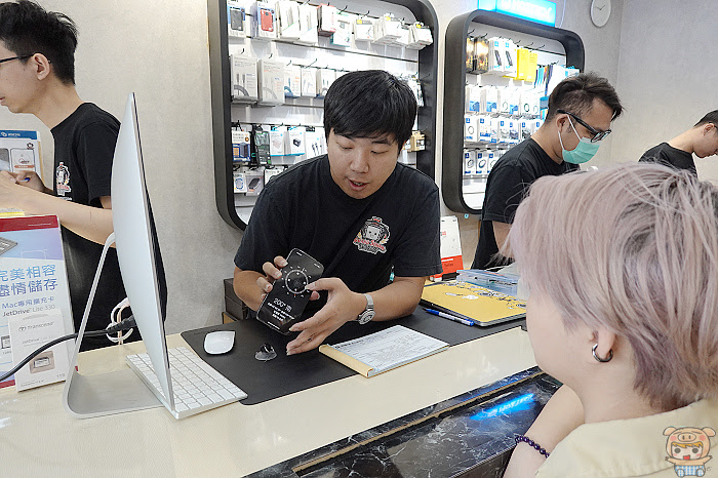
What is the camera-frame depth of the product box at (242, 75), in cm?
263.5
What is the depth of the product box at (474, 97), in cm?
367.0
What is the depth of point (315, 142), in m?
2.986
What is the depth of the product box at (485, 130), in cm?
376.1
